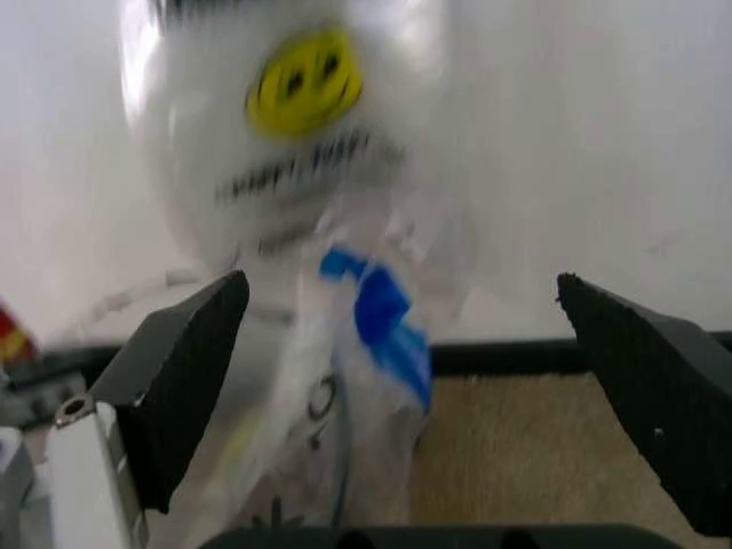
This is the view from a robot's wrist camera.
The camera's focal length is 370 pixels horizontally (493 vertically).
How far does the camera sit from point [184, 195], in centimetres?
37.1cm.

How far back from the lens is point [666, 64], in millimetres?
307mm.

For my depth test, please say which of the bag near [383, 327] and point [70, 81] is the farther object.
Point [70, 81].

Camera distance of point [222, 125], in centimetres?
34.6cm.

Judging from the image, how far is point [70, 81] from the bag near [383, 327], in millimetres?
447mm.

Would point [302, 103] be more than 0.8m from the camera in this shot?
No.

